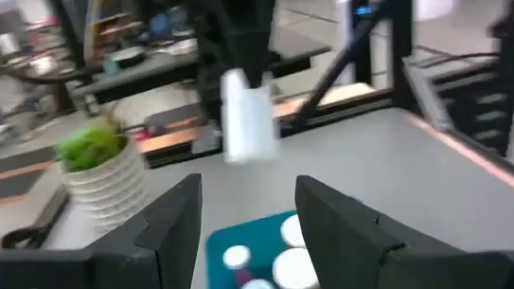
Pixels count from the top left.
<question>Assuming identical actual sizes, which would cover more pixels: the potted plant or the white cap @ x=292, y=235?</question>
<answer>the white cap</answer>
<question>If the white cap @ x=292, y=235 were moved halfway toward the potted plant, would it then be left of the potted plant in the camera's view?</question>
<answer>no</answer>
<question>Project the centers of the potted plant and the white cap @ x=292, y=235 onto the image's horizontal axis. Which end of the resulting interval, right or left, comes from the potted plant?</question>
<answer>left</answer>
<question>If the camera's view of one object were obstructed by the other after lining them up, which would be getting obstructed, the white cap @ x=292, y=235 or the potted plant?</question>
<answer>the potted plant</answer>
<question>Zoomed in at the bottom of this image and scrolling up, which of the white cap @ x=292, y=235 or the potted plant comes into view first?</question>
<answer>the white cap</answer>
